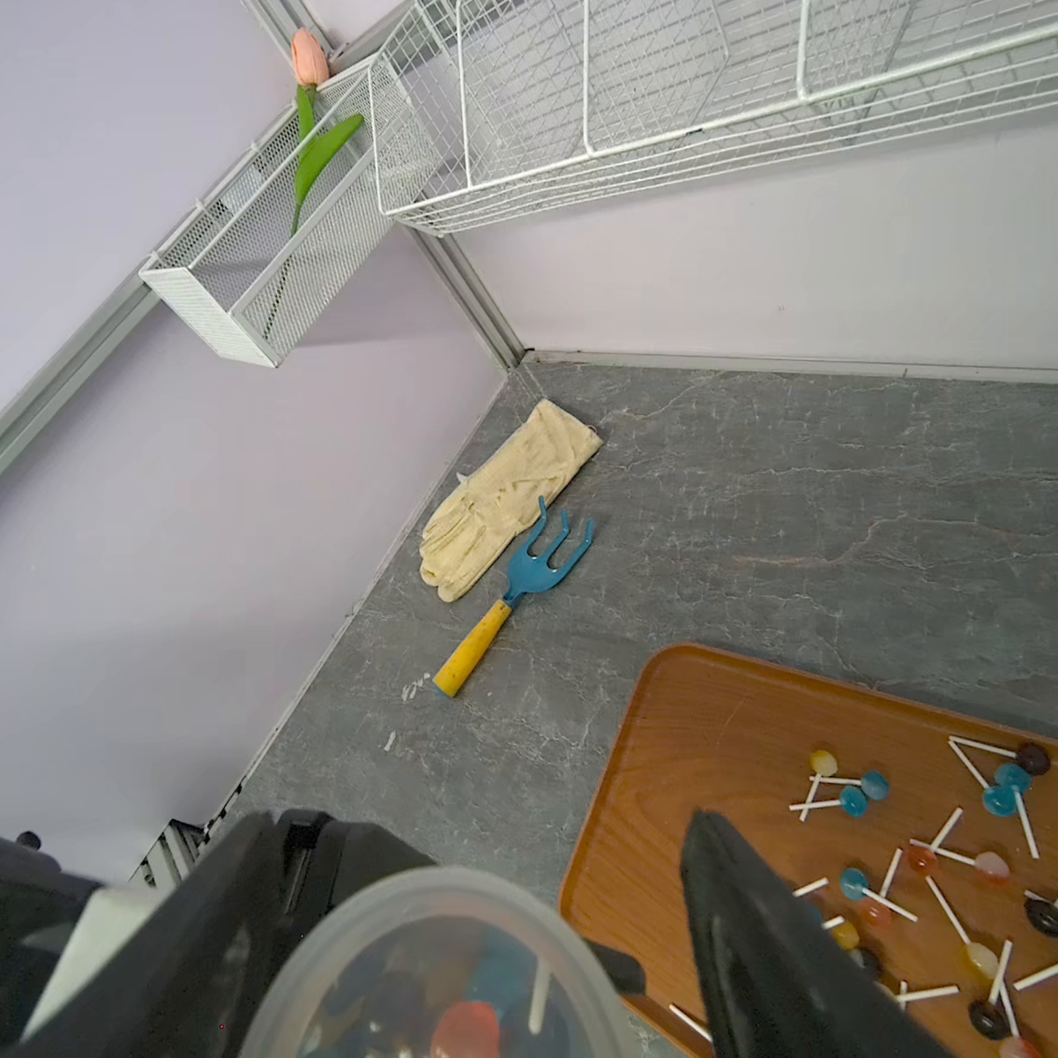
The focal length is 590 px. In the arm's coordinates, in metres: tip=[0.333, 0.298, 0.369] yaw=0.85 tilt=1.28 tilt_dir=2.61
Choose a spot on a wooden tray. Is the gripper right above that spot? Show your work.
Wooden tray: pixel (707, 732)
Where the gripper would land: (513, 870)
Error right in the picture: about -0.028 m (measured in the arm's xy plane; from this camera angle, the point appears right of the landing spot)
Error up in the picture: about 0.163 m
Picture right, in the arm's axes = (cos(yaw), sin(yaw)) = (cos(0.85), sin(0.85)) = (0.660, 0.751)
Picture up, in the arm's axes = (-sin(yaw), cos(yaw)) = (-0.751, 0.660)
Move = error right * picture right + error up * picture up = -0.028 * (0.660, 0.751) + 0.163 * (-0.751, 0.660) = (-0.141, 0.087) m
Goal = tip + move = (0.333, 0.298) + (-0.141, 0.087) = (0.192, 0.385) m
Distance to move = sqrt((-0.141)^2 + 0.087^2) = 0.166 m
Lined up (within 0.02 m)? 0.166 >= 0.02, so no
